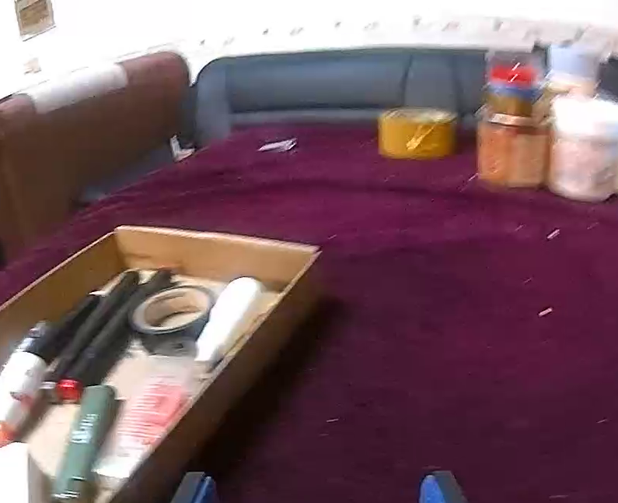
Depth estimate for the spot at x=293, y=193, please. roughly 53.1 cm
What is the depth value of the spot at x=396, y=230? roughly 42.2 cm
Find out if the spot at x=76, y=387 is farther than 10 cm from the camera yep
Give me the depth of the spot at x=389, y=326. roughly 29.7 cm
